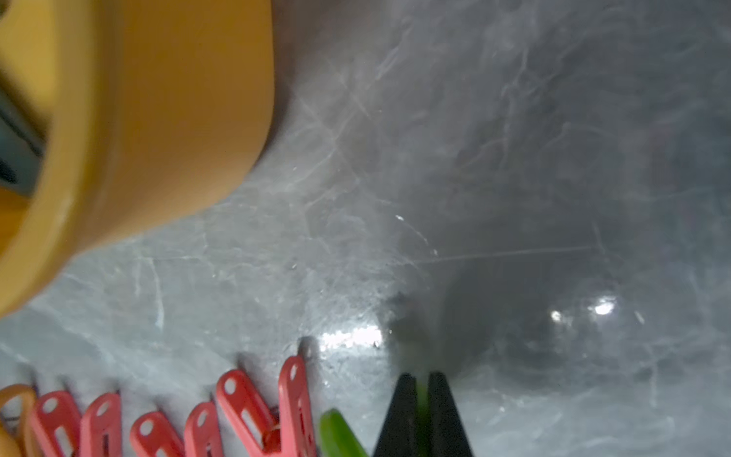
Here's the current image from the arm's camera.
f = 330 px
- front-most of the spot at pixel (599, 208), the bright green plastic clothespin near (343, 442): The spot at pixel (599, 208).
- the spot at pixel (236, 94) depth (from camera): 3.3 in.
- the spot at pixel (201, 397) farther than the spot at pixel (363, 130) by: 1.7 in.
